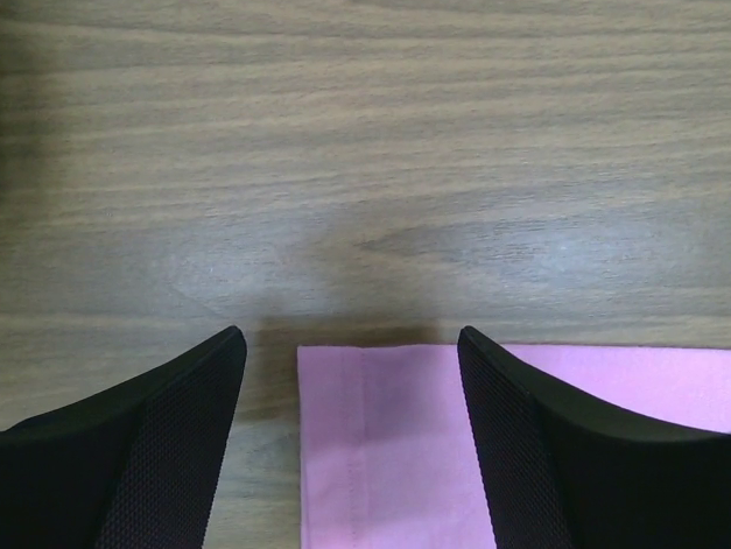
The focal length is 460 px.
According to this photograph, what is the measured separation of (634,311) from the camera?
16.9 cm

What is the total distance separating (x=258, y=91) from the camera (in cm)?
16.4

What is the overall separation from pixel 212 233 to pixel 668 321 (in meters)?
0.17

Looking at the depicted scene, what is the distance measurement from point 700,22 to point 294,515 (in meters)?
0.24

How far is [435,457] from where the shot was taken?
0.17m

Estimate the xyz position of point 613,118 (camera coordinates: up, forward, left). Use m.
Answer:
(0.058, 0.168, -0.092)

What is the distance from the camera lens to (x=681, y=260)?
0.557ft

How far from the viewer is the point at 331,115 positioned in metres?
0.17

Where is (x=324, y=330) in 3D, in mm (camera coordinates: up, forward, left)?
(-20, 166, 15)

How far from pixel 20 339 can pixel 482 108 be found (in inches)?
7.36

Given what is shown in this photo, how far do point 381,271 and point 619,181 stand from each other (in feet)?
0.31

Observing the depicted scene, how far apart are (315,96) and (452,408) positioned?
123 millimetres

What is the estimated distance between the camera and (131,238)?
0.537ft

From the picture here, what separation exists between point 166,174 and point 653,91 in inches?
7.16

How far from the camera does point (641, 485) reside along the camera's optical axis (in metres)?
0.05

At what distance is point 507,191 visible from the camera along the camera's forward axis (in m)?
0.17

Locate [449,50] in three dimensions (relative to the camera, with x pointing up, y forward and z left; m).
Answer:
(0.081, 0.166, -0.031)

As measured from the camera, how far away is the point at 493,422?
10.9cm
